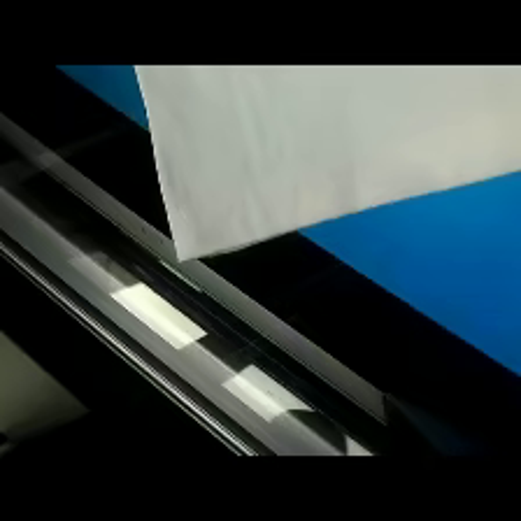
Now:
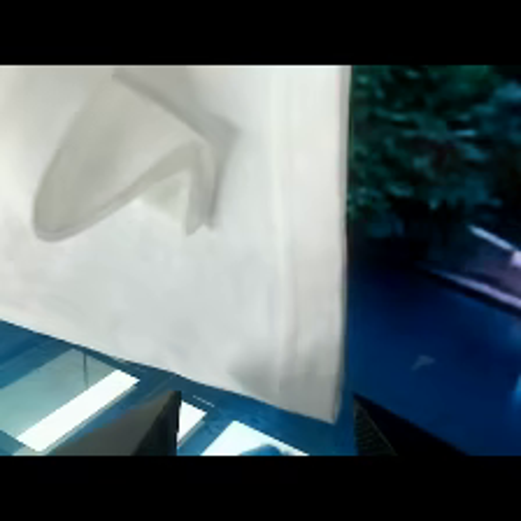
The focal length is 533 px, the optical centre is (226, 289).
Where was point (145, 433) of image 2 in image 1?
on the gripper
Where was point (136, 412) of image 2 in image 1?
on the gripper
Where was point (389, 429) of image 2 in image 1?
on the gripper
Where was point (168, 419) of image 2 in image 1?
on the gripper
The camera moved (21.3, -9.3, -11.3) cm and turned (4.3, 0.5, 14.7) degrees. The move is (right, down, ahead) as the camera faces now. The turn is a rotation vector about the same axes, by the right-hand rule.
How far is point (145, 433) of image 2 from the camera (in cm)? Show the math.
In image 1: it moves with the camera, so can't triangulate
Estimated depth ≈ 12.4 cm
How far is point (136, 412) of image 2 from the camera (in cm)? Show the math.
In image 1: it moves with the camera, so can't triangulate
Estimated depth ≈ 13.9 cm
